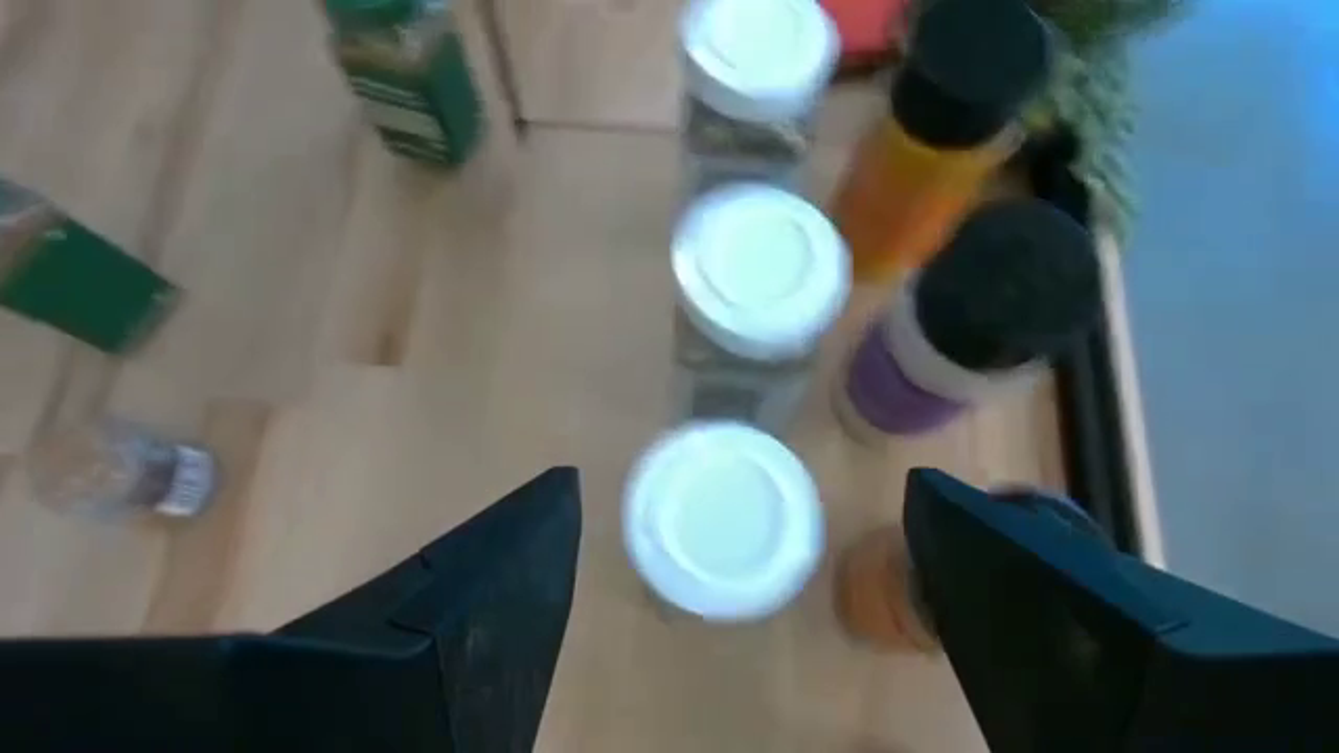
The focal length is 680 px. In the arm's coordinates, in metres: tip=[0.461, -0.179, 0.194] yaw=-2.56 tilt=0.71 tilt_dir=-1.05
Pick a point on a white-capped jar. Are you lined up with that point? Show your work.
White-capped jar: pixel (727, 515)
Spot straight below the gripper: (727, 520)
Error right in the image: about 0.001 m
Error up in the image: about 0.001 m
Image right, in the arm's axes = (cos(yaw), sin(yaw)) = (cos(-2.56), sin(-2.56)) = (-0.836, -0.549)
Image up, in the arm's axes = (-sin(yaw), cos(yaw)) = (0.549, -0.836)
Move = error right * image right + error up * image up = 0.001 * (-0.836, -0.549) + 0.001 * (0.549, -0.836) = (0.000, -0.001) m
New position = tip + move = (0.461, -0.179) + (0.000, -0.001) = (0.461, -0.180) m
Distance to move = sqrt(0.000^2 + (-0.001)^2) = 0.001 m
Lined up (within 0.02 m)? 0.001 < 0.02, so yes
